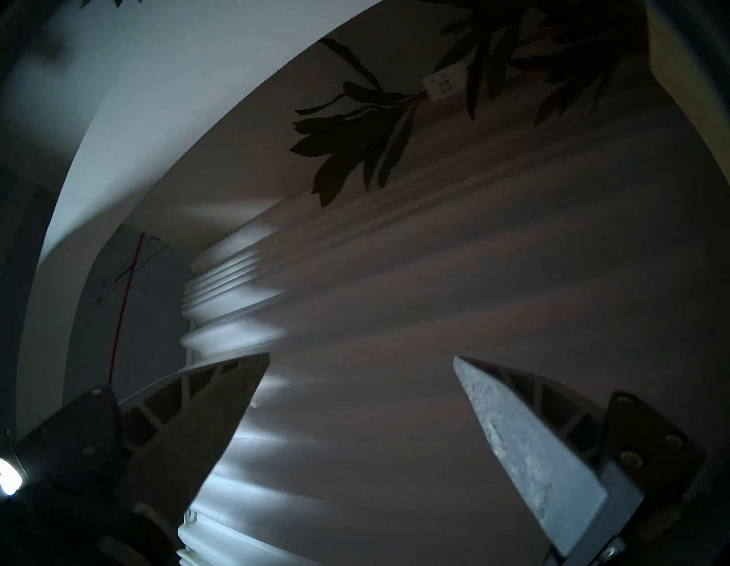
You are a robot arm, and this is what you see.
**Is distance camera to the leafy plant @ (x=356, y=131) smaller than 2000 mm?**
Yes.

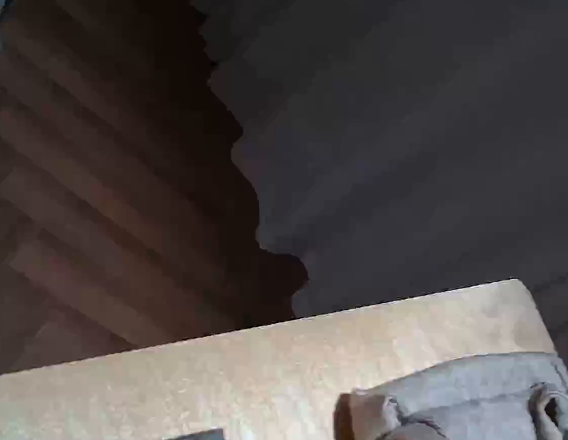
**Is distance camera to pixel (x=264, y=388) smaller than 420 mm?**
Yes.

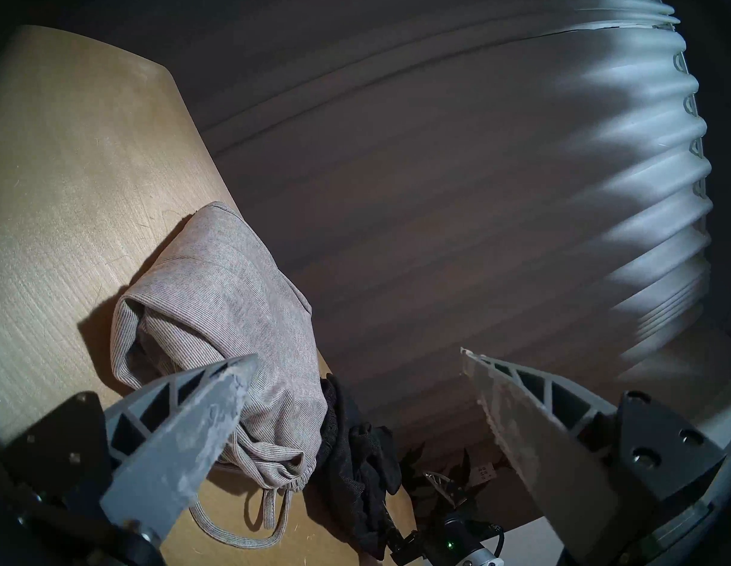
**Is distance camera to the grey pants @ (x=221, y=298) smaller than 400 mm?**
Yes.

